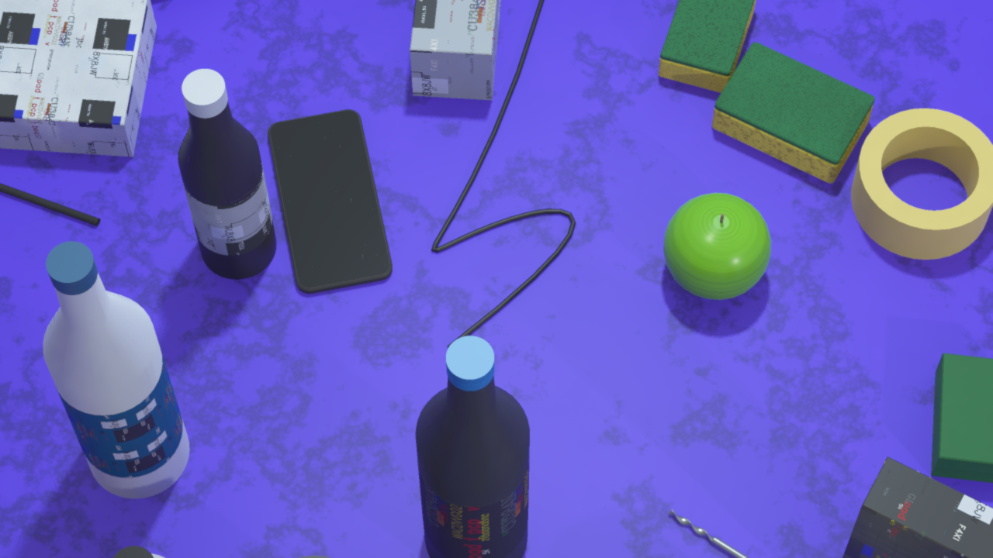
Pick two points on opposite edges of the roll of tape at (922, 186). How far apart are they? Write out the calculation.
Actual span ≈ 11.9 cm
Opposite edges: (922, 108), (922, 259)
Span in pixels = 259 - 108 = 151 px
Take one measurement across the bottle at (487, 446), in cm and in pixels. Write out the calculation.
Actual span ≈ 7.4 cm
Opposite edges: (416, 446), (529, 446)
Span in pixels = 529 - 416 = 113 px
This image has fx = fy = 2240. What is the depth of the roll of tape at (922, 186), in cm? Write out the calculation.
Depth = focal length × actual span / span in pixels = 2240 × 11.9 / 151 = 176.5 cm
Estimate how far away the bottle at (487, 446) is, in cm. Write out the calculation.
Depth = focal length × actual span / span in pixels = 2240 × 7.4 / 113 = 146.7 cm
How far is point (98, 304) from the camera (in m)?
1.45
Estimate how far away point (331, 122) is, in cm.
180.7
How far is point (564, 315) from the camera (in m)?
1.73
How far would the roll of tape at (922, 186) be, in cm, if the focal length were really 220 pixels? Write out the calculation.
Depth = focal length × actual span / span in pixels = 220 × 11.9 / 151 = 17.3 cm
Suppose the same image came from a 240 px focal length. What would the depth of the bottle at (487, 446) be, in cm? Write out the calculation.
Depth = focal length × actual span / span in pixels = 240 × 7.4 / 113 = 15.7 cm
